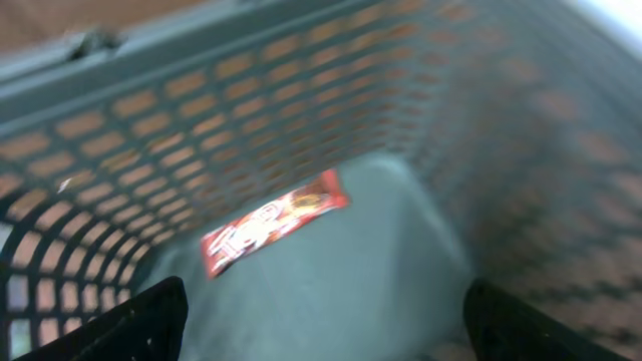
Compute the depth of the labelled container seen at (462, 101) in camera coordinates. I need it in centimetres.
About 27.9 cm
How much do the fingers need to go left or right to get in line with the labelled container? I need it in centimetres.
12.0 cm right
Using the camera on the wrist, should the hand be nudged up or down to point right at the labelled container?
Up
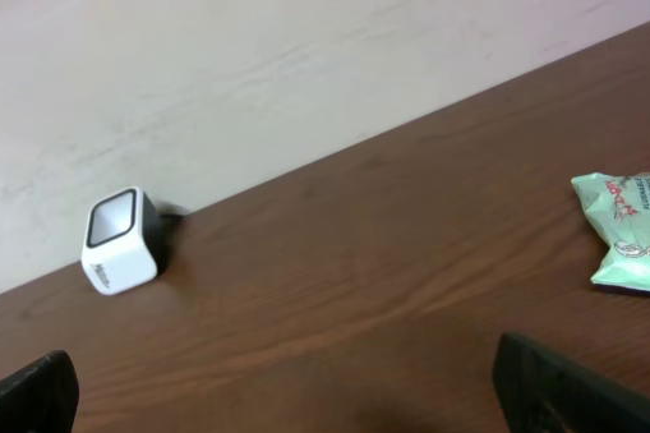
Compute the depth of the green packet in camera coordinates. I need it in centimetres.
About 27.4 cm
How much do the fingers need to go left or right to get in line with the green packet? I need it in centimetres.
23.9 cm right
